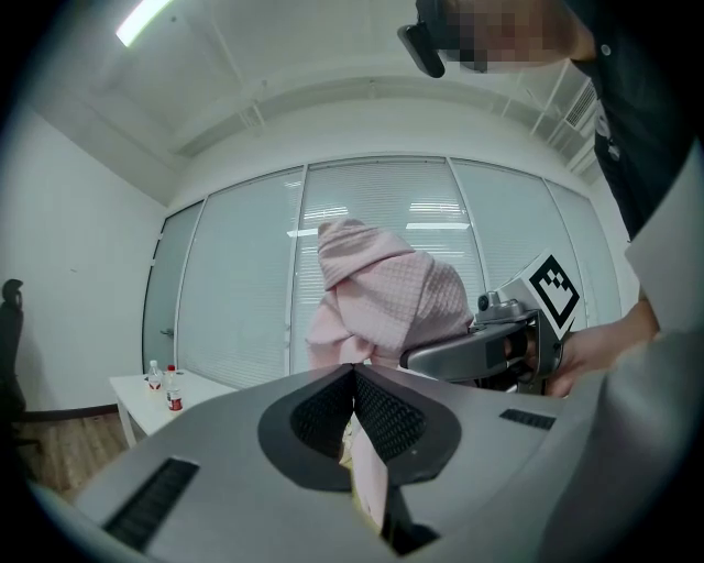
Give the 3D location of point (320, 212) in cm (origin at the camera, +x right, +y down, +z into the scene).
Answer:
(-19.6, -45.8, 102.1)

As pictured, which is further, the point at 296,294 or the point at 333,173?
the point at 333,173

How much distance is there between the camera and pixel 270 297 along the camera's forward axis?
0.926 meters

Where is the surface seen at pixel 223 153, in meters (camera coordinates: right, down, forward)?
(-1.532, -1.574, 1.410)

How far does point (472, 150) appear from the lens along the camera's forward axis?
100.2 cm

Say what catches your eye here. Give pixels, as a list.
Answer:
- towel (385,296)

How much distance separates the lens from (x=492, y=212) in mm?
874

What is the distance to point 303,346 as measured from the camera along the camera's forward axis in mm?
847

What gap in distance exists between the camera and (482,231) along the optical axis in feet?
2.802

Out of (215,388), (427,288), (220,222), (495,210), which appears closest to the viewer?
(427,288)

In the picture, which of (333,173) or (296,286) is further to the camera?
(333,173)

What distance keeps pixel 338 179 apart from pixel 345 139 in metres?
0.494

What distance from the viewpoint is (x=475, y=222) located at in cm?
87.2

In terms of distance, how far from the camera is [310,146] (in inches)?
46.32

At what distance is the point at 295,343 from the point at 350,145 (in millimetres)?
1499

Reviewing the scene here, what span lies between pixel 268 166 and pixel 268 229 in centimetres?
67.7

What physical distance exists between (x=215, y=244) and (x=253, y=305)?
2.214ft

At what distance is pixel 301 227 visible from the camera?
1011mm
